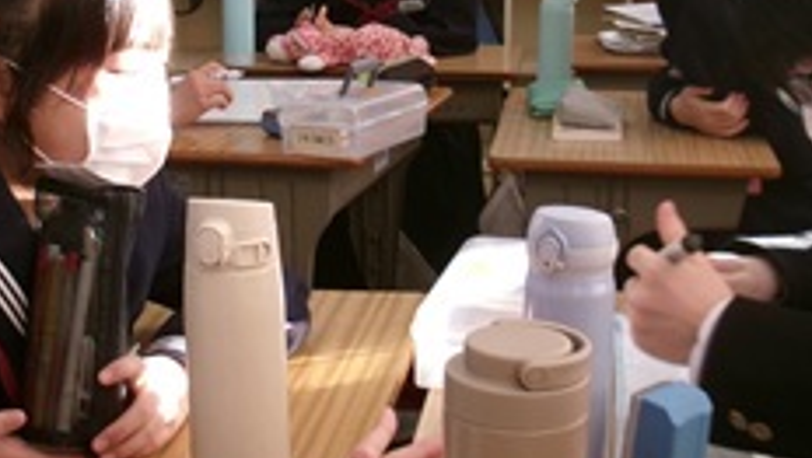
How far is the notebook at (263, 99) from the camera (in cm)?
288.5
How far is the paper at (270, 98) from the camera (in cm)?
288.5
